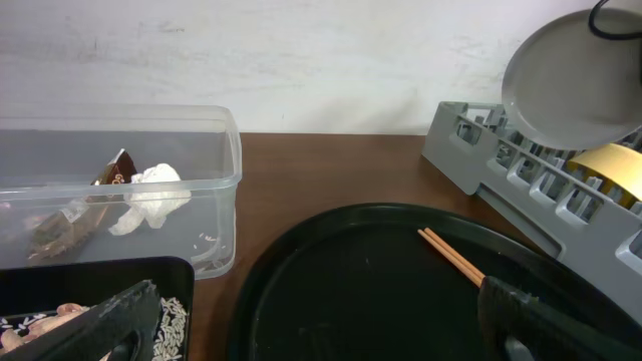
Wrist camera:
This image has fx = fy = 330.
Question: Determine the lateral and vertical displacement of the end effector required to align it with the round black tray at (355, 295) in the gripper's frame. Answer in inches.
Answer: right by 1.3, down by 6.5

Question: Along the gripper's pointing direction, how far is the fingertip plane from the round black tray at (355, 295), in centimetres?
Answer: 16.4

